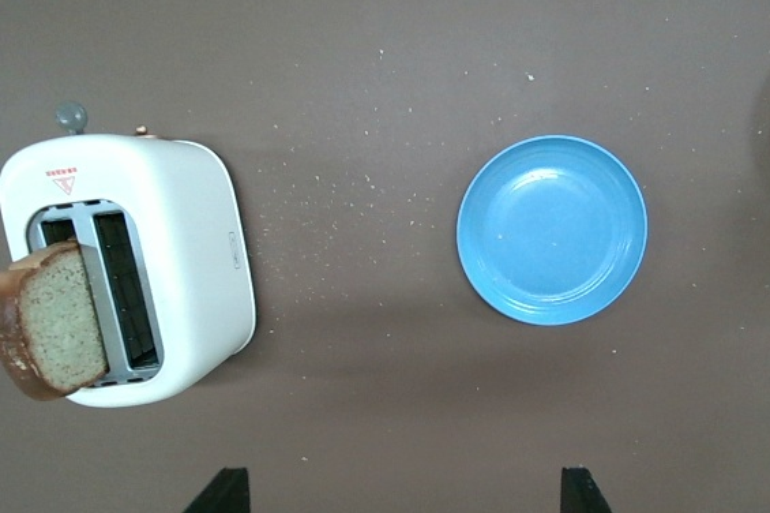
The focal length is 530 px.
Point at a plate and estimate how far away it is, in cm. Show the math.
Pixel: (552, 218)
Opposite edges: (457, 229), (646, 229)
Apparent size = 646 - 457 = 189 px
Real size ≈ 19.8 cm
Distance from the camera = focal length · real size / apparent size = 530 · 19.8 / 189 = 55.5 cm
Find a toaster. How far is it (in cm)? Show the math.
Pixel: (146, 203)
Opposite edges: (101, 134), (164, 397)
Apparent size = √((164 - 101)² + (397 - 134)²) = 270 px
Real size ≈ 21.3 cm
Distance from the camera = focal length · real size / apparent size = 530 · 21.3 / 270 = 41.8 cm
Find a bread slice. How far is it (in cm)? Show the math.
Pixel: (52, 355)
Opposite edges: (28, 255), (62, 394)
Apparent size = √((62 - 28)² + (394 - 255)²) = 143 px
Real size ≈ 10.3 cm
Distance from the camera = focal length · real size / apparent size = 530 · 10.3 / 143 = 38.2 cm
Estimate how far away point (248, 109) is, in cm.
54.8
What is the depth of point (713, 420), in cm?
61.3
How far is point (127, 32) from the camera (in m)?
0.534
